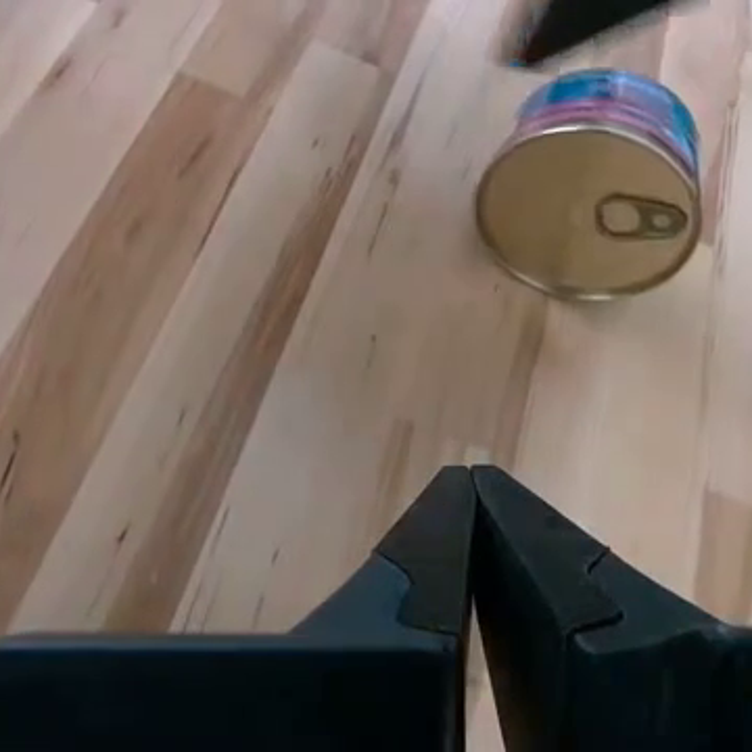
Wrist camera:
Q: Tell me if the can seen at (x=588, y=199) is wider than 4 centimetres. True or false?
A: true
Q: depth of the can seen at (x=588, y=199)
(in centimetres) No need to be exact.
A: 26 centimetres
